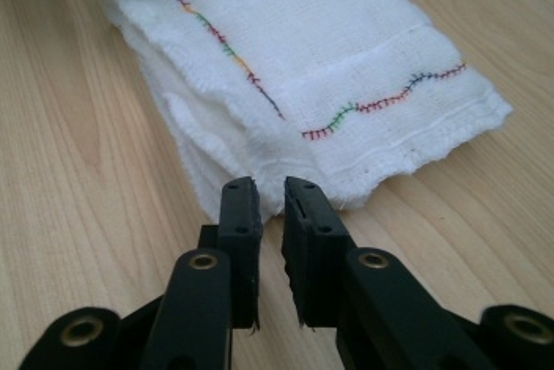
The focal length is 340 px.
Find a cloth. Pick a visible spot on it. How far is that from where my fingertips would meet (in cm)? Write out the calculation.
Where the fingertips would meet: pixel (267, 200), depth: about 11.2 cm
Cloth: pixel (315, 88), depth: about 13.4 cm
Forward = object depth - fingertip depth = 13.4 - 11.2 = 2.2 cm
Right of the fingertips: about 2.1 cm
Down from the fingertips: about -4.2 cm
Straight-line distance = sqrt(forward^2 + right^2 + down^2) = sqrt(2.2^2 + 2.1^2 + (-4.2)^2) = 5.2 cm
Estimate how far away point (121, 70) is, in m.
0.17
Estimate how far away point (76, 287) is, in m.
0.12
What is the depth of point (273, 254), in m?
0.12
